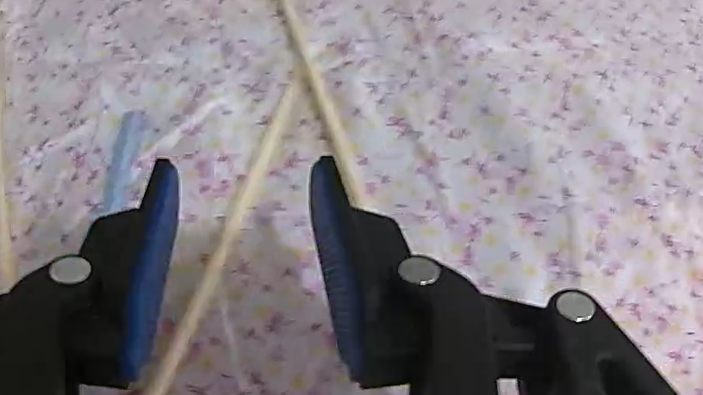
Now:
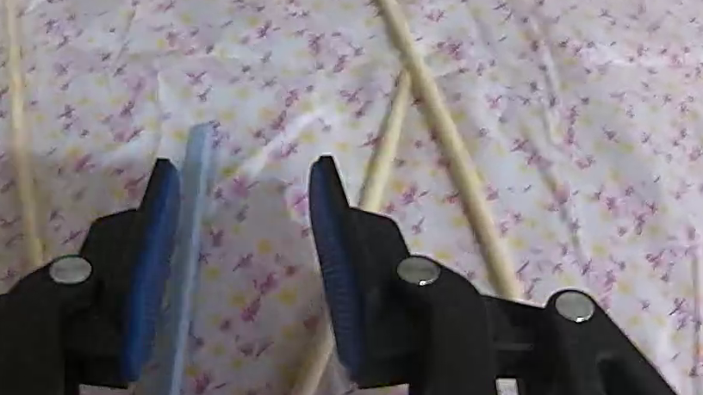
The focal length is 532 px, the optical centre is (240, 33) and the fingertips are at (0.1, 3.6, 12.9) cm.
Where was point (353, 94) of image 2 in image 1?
[253, 85]
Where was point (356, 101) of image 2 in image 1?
[255, 90]
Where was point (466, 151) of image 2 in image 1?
[341, 127]
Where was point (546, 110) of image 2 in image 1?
[423, 92]
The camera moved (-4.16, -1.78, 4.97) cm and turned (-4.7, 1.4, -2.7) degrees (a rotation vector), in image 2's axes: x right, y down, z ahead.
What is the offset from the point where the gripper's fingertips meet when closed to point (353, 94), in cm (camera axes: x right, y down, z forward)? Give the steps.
In image 1: (253, 85)
Lens distortion: small
Corrected for the turn = (253, 85) rotated by (4.7, -1.4, 2.7) degrees = (239, 41)
Parallax in x = 239 − 353 = -114 px
Pixels from centre = 239 − 240 = -1 px
Depth = (focal length × move right − pixels from centre × move ahead) / parallax = (532 × (-4.16) − (-1) × 4.97) / (-114) = (-2213.12 − (-4.97)) / (-114) = -2208.15 / (-114) = 19.4 cm
Right of the camera = (x − centre x) × depth / focal length = (353 − 240) × 19.4 / 532 = 4.1 cm
Down from the camera = (y − centre y) × depth / focal length = (94 − 33) × 19.4 / 532 = 2.2 cm
Offset = (right, down, depth) − fingertips = (4.1, 2.2, 19.4) − (0.1, 3.6, 12.9) = (4.0, -1.4, 6.5) cm
Would the fingertips close on that exact spot? no
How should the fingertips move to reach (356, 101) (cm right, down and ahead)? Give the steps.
In image 1: (255, 90)
Lens distortion: small
Corrected for the turn = (255, 90) rotated by (4.7, -1.4, 2.7) degrees = (240, 46)
Parallax in x = 240 − 356 = -116 px
Pixels from centre = 240 − 240 = 0 px
Depth = (focal length × move right − pixels from centre × move ahead) / parallax = (532 × (-4.16) − 0 × 4.97) / (-116) = (-2213.12 − 0) / (-116) = -2213.12 / (-116) = 19.1 cm
Right of the camera = (x − centre x) × depth / focal length = (356 − 240) × 19.1 / 532 = 4.2 cm
Down from the camera = (y − centre y) × depth / focal length = (101 − 33) × 19.1 / 532 = 2.4 cm
Offset = (right, down, depth) − fingertips = (4.2, 2.4, 19.1) − (0.1, 3.6, 12.9) = (4.1, -1.2, 6.2) cm
Would the fingertips close on that exact spot? no
